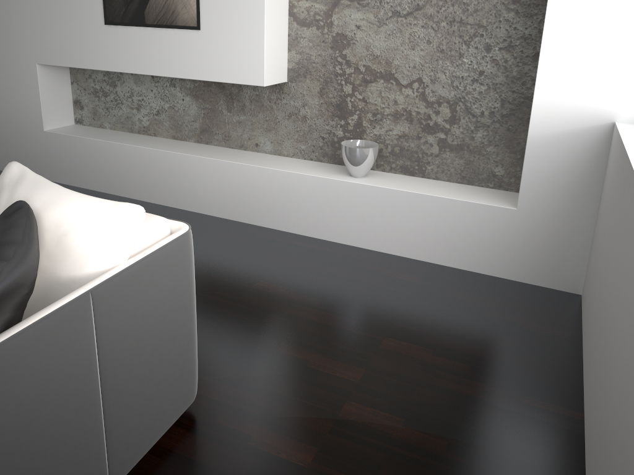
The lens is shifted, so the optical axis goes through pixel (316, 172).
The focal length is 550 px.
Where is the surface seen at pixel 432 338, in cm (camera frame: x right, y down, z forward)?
(48, 70, 229)

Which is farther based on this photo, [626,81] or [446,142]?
[446,142]

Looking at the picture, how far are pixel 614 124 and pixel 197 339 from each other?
2.04 m

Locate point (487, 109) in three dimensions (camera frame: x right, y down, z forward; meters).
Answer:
(0.92, -0.34, 2.93)

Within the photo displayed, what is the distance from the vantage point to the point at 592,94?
8.05 ft

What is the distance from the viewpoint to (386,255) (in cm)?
305

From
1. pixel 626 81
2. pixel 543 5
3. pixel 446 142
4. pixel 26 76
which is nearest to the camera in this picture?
pixel 626 81

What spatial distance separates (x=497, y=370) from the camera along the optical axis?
82.4 inches

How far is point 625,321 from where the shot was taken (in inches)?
54.7

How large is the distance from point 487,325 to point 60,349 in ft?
5.91

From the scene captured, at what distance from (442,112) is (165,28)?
1741 mm

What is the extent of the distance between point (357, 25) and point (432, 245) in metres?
1.31

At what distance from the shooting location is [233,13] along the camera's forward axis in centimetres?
311

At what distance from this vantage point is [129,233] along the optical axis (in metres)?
1.41

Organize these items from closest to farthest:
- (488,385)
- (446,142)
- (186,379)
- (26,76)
(186,379)
(488,385)
(446,142)
(26,76)

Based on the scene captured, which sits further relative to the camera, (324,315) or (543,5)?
(543,5)

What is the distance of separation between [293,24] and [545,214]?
1.78 metres

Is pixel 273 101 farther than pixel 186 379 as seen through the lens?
Yes

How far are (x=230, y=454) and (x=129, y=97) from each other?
2903 mm

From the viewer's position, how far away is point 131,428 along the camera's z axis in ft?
4.89

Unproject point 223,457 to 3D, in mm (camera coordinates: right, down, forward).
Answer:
(-282, 863, 1648)

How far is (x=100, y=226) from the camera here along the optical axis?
141cm

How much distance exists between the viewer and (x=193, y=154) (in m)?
3.51
